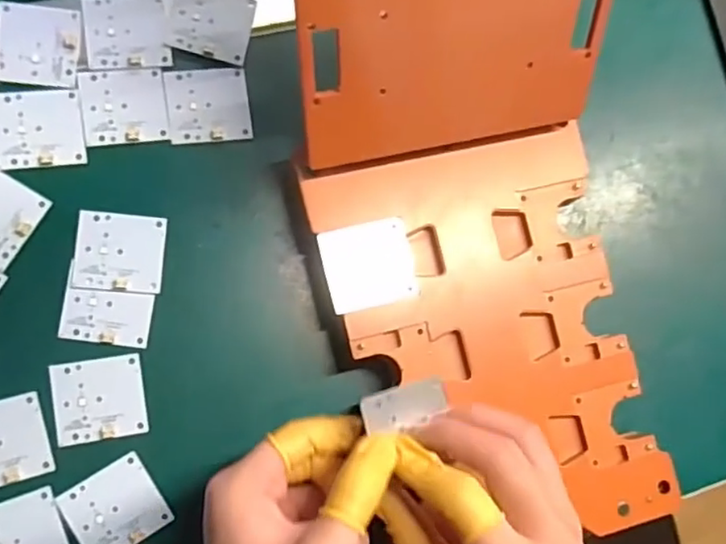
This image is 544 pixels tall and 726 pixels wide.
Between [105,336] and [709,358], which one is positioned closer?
[105,336]

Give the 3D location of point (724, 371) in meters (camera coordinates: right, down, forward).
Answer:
(0.242, 0.068, 0.419)

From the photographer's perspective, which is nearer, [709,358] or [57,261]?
[57,261]

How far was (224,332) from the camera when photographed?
35.9 cm

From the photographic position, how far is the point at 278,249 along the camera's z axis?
0.372 m

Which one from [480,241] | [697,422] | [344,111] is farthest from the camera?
[697,422]

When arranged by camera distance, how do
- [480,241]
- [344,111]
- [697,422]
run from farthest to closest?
[697,422]
[480,241]
[344,111]

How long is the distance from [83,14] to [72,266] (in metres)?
0.147

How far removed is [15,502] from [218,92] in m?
0.255

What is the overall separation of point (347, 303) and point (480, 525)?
0.455 feet

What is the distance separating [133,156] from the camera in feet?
1.185

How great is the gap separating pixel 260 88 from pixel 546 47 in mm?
165

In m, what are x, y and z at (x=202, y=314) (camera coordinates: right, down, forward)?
(-0.093, 0.025, 0.358)

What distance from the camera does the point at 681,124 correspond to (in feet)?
1.405

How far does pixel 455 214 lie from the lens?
14.16 inches

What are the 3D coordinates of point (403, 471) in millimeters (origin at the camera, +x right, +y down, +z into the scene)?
(17, 85, 258)

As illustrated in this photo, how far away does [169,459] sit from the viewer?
33.8cm

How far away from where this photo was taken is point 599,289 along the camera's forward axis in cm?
36.7

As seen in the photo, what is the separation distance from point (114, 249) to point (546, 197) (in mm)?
249

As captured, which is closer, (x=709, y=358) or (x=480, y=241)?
(x=480, y=241)

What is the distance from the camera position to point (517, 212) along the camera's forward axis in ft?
1.197

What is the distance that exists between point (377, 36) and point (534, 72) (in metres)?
0.092

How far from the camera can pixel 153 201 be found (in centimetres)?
36.1
